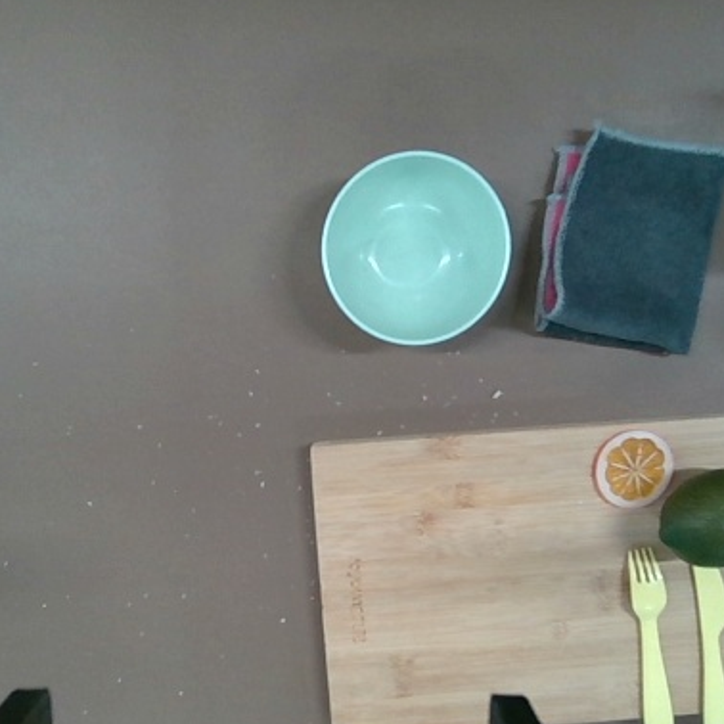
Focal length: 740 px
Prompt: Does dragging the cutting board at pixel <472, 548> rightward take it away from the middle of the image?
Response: yes

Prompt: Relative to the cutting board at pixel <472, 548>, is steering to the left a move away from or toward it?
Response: away from

